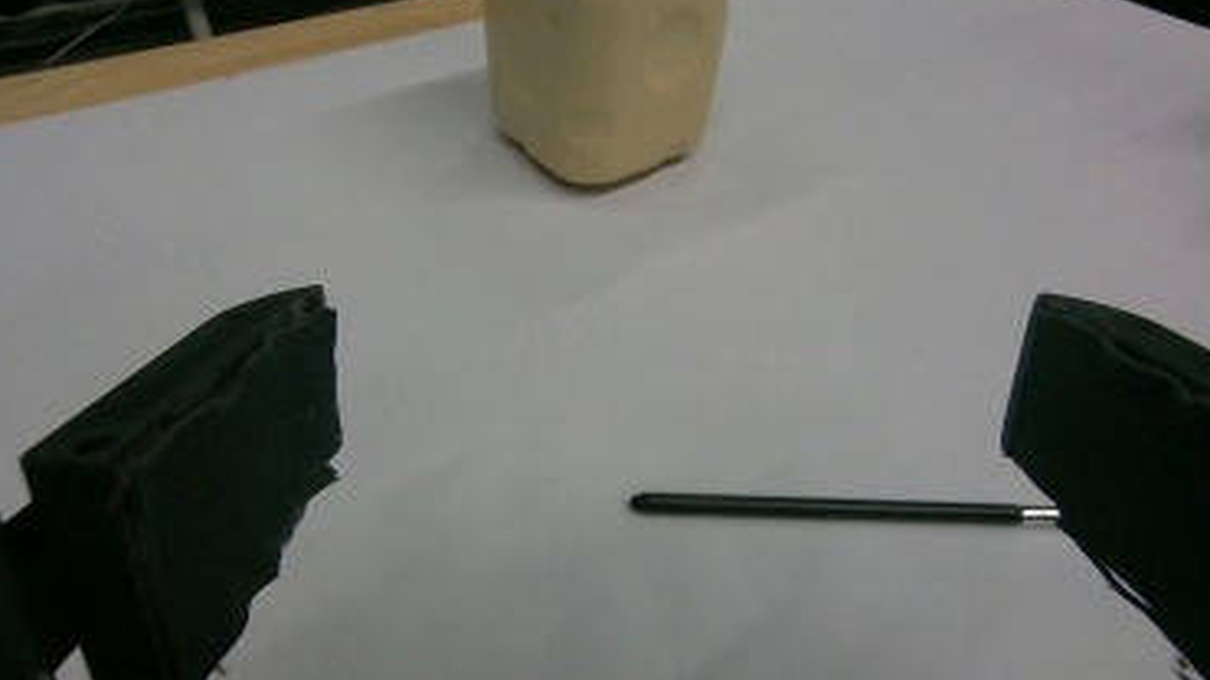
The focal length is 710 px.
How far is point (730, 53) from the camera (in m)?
0.429
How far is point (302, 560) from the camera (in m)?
0.189
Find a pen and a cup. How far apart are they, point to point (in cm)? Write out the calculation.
Pen: at (838, 508), depth ≈ 20.7 cm
Cup: at (613, 34), depth ≈ 25.9 cm
Difference across the image ≈ 17.1 cm
Depth difference = 25.9 − 20.7 = 5.2 cm
Distance = √(difference across the image² + depth difference²) = √(17.1² + 5.2²) = 17.9 cm
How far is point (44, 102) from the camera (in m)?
0.378
